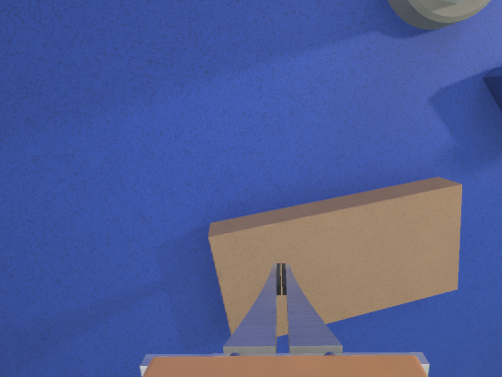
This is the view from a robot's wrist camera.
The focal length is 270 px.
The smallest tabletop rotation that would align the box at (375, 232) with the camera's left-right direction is 10 deg.
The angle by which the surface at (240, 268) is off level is 0 deg.
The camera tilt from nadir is 17 deg.
